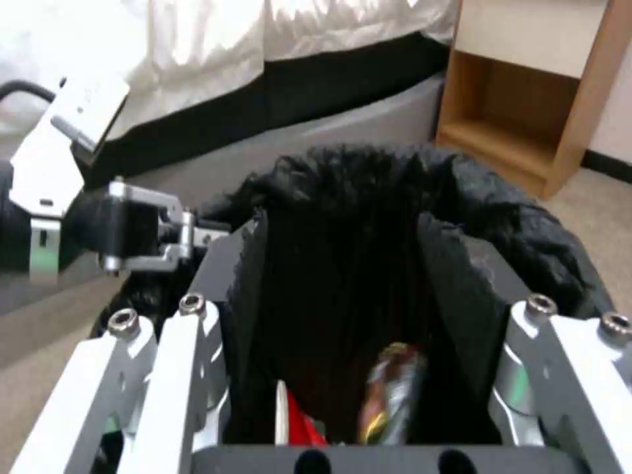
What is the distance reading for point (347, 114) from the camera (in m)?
0.915

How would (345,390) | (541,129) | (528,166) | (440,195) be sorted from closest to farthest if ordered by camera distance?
(440,195)
(345,390)
(528,166)
(541,129)

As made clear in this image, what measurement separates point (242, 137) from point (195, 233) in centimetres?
58.2

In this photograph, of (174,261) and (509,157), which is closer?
(174,261)

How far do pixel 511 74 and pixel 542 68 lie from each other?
1.160 feet

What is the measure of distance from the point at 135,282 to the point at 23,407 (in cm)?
52.2

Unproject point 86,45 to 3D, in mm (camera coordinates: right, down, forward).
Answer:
(-348, -219, 480)

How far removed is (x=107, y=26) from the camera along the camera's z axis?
0.488 m

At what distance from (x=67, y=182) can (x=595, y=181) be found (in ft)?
4.563

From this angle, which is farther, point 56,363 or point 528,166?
point 528,166

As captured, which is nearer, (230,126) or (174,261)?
(174,261)

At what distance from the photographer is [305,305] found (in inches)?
11.55

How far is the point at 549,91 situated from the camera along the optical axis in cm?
112.7

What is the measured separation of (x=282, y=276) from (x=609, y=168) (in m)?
1.309

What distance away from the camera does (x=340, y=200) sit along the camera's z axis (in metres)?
0.254

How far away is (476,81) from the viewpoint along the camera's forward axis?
1226 mm

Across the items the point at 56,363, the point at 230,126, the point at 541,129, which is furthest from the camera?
the point at 541,129

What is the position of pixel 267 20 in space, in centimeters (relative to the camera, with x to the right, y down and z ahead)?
(-10.0, -33.1, 64.5)

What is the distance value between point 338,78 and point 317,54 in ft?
0.303

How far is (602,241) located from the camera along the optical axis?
2.772ft

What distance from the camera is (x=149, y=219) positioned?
20.2cm

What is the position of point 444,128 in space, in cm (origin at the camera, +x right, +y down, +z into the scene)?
(47.1, -30.8, 118.7)

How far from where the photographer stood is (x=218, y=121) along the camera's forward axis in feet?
2.358
